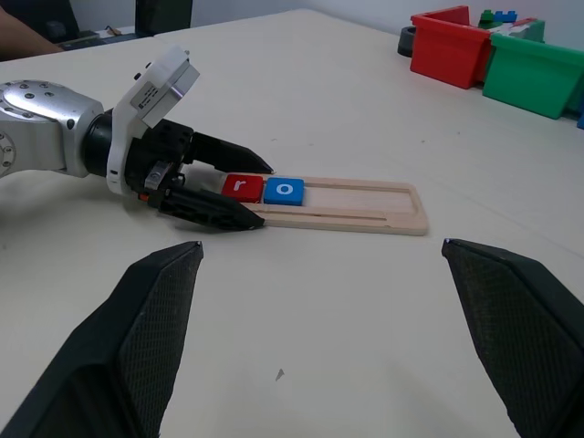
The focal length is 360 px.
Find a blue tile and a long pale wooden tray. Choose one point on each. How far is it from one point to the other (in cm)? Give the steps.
Blue tile: at (283, 191), depth: about 32.5 cm
Long pale wooden tray: at (358, 205), depth: about 32.9 cm
Offset across the image: about 6.9 cm
Depth offset = 32.9 - 32.5 = 0.4 cm
Total distance = sqrt(offset across the image^2 + depth offset^2) = sqrt(6.9^2 + 0.4^2) = 6.9 cm
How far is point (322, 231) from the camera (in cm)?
30.1
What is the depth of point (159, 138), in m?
0.275
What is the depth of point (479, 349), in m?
0.086
